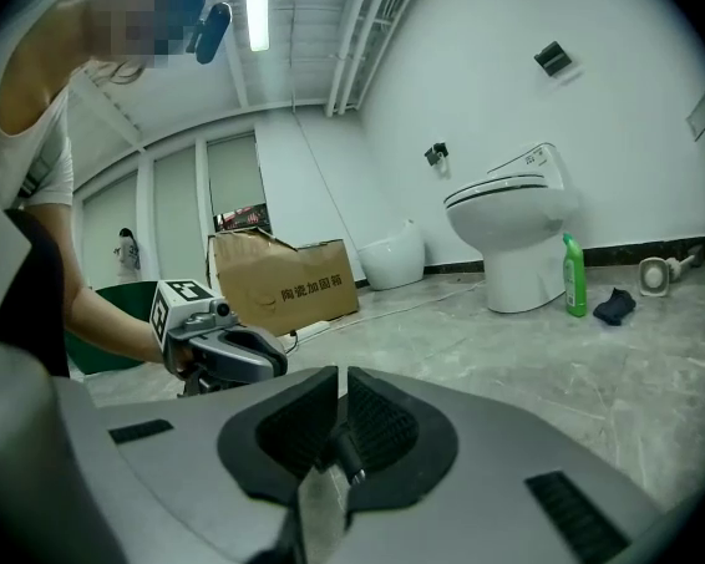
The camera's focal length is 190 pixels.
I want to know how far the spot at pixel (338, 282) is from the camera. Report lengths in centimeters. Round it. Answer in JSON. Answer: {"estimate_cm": 114}
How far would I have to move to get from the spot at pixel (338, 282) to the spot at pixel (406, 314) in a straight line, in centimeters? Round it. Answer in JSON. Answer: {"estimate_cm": 45}
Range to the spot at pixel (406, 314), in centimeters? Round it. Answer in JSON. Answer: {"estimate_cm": 93}
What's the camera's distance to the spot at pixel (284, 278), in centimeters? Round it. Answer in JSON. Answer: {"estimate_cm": 104}
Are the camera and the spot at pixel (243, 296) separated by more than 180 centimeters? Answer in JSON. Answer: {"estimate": false}
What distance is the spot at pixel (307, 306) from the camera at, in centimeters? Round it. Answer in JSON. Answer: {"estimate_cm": 108}
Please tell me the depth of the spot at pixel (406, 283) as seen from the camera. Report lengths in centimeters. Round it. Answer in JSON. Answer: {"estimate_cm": 177}
